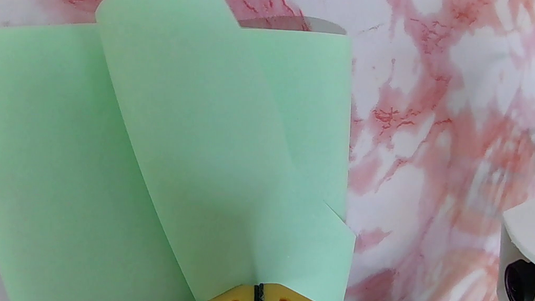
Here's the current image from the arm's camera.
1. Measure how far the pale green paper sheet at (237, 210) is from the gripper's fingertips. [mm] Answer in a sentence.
From the end effector fingertips to the pale green paper sheet at (237, 210) it is 26 millimeters.
